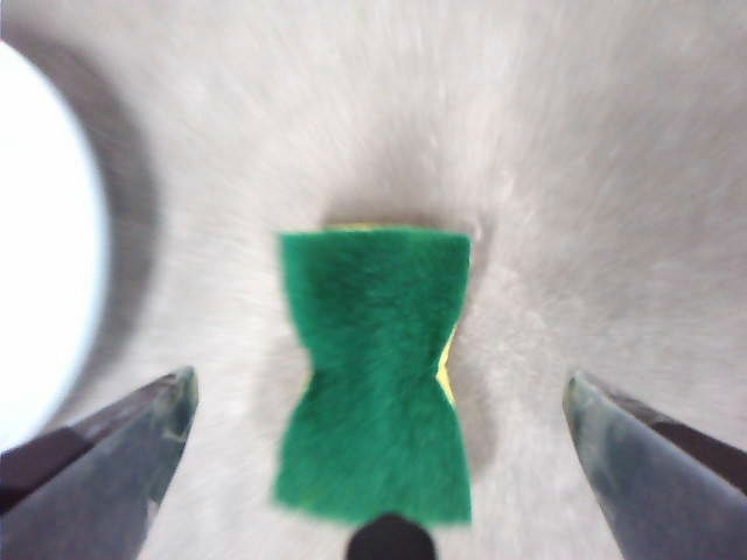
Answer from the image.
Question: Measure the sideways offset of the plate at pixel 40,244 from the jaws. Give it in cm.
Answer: left 14.2 cm

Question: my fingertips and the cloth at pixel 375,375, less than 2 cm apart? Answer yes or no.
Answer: no

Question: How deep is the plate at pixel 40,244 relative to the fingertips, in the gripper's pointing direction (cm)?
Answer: 9.5 cm

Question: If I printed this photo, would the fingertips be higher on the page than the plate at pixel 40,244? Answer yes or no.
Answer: no

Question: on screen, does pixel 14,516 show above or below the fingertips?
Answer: below

